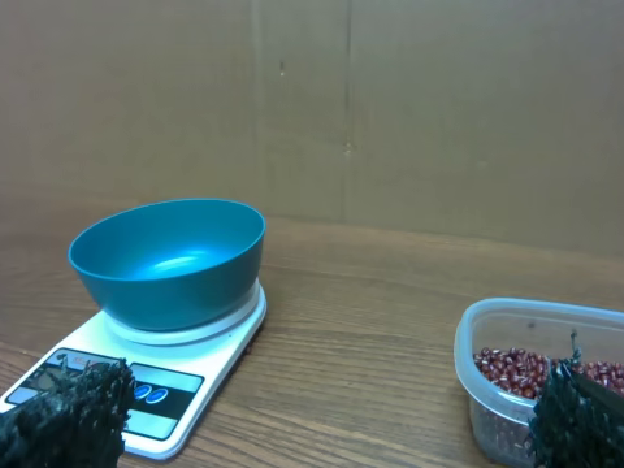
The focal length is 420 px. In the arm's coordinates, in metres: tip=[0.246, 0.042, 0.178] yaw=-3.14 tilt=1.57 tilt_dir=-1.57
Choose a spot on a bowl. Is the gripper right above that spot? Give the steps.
Bowl: pixel (169, 261)
Where the gripper would land: below the image
Error right in the image ≈ -0.179 m
Error up in the image ≈ 0.320 m
Image right, in the arm's axes = (cos(yaw), sin(yaw)) = (cos(-3.14), sin(-3.14)) = (-1.000, -0.002)
Image up, in the arm's axes = (-sin(yaw), cos(yaw)) = (0.002, -1.000)
Move = error right * image right + error up * image up = -0.179 * (-1.000, -0.002) + 0.320 * (0.002, -1.000) = (0.180, -0.320) m
Goal = tip + move = (0.246, 0.042) + (0.180, -0.320) = (0.426, -0.278) m
Length of the move = sqrt(0.180^2 + (-0.320)^2) = 0.367 m
Lined up (within 0.02 m)? 0.367 >= 0.02, so no
